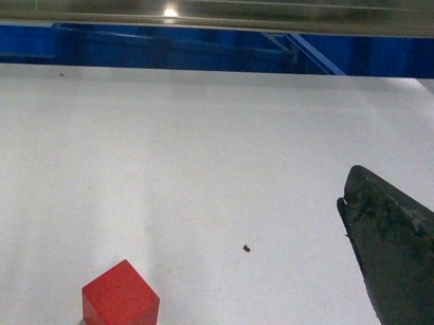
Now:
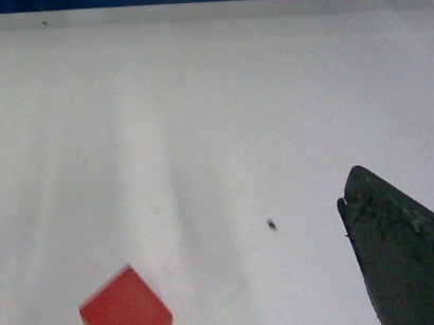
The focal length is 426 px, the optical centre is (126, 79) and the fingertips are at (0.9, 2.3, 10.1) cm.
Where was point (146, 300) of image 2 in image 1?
[138, 282]
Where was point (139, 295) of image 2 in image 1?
[133, 278]
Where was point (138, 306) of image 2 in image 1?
[133, 290]
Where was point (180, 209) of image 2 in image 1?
[168, 229]
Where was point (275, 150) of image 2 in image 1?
[254, 191]
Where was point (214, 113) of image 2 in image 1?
[203, 158]
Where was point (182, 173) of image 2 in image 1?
[172, 201]
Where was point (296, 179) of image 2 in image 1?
[271, 215]
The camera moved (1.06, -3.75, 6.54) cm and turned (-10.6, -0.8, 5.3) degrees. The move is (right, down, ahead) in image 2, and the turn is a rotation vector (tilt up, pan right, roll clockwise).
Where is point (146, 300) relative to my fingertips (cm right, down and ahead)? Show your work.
Same point in image 1: (138, 282)
Lens distortion: small
Without the rotation = (138, 282) rotated by (10.6, 0.8, -5.3) degrees = (157, 190)
Disparity in y = 190 − 300 = -110 px
Pixels from centre = 190 − 79 = 111 px
Depth = (focal length × move down − pixels from centre × move ahead) ÷ disparity = (426 × (-3.75) − 111 × 6.54) ÷ (-110) = (-1597.5 − 725.94) ÷ (-110) = -2323.44 ÷ (-110) = 21.1 cm
Right of the camera = (x − centre x) × depth ÷ focal length = (146 − 126) × 21.1 ÷ 426 = 1.0 cm
Down from the camera = (y − centre y) × depth ÷ focal length = (300 − 79) × 21.1 ÷ 426 = 10.9 cm
From the fingertips = (right, down, depth) − fingertips = (1.0, 10.9, 21.1) − (0.9, 2.3, 10.1) = (0.1, 8.6, 11.0) cm
Between the fingers? no
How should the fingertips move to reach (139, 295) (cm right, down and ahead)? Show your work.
Same point in image 1: (133, 278)
Lens distortion: small
Without the rotation = (133, 278) rotated by (10.6, 0.8, -5.3) degrees = (152, 187)
Disparity in y = 187 − 295 = -108 px
Pixels from centre = 187 − 79 = 108 px
Depth = (focal length × move down − pixels from centre × move ahead) ÷ disparity = (426 × (-3.75) − 108 × 6.54) ÷ (-108) = (-1597.5 − 706.32) ÷ (-108) = -2303.82 ÷ (-108) = 21.3 cm
Right of the camera = (x − centre x) × depth ÷ focal length = (139 − 126) × 21.3 ÷ 426 = 0.7 cm
Down from the camera = (y − centre y) × depth ÷ focal length = (295 − 79) × 21.3 ÷ 426 = 10.8 cm
From the fingertips = (right, down, depth) − fingertips = (0.7, 10.8, 21.3) − (0.9, 2.3, 10.1) = (-0.2, 8.5, 11.2) cm
Between the fingers? no
